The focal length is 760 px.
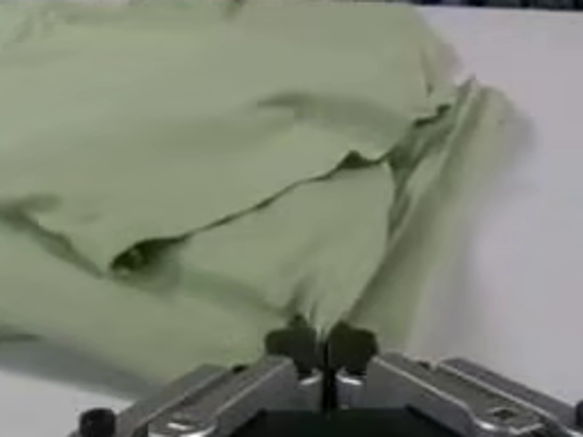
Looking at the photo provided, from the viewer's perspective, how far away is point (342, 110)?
36.0 cm

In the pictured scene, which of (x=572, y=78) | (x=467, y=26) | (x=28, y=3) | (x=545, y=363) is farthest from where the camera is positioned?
(x=28, y=3)

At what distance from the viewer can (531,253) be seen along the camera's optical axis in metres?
0.28

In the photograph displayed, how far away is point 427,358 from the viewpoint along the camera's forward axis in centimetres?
24.1

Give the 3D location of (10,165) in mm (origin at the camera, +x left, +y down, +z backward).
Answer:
(126, -24, -338)

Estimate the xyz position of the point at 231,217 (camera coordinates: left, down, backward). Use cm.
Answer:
(2.4, -0.1, -30.3)

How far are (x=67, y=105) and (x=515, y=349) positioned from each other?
261 millimetres

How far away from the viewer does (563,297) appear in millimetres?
260

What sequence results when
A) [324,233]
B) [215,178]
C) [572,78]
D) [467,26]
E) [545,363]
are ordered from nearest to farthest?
[545,363]
[324,233]
[215,178]
[572,78]
[467,26]

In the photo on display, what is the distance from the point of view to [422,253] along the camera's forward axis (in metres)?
0.28

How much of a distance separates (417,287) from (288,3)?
29.0 centimetres

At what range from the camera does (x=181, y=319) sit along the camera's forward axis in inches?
10.81

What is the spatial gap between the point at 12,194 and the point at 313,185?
125mm

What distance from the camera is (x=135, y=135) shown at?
354mm

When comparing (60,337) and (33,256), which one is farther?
(33,256)

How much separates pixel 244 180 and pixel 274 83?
87 mm

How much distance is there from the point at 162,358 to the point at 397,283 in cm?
8.6

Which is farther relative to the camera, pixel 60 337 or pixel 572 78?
pixel 572 78

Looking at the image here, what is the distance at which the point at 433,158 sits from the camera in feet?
1.08

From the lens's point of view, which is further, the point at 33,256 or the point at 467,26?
the point at 467,26

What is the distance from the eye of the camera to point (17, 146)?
35.4cm

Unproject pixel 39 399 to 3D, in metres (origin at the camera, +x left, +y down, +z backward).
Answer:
(0.077, 0.055, -0.235)

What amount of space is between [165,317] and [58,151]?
4.55 inches
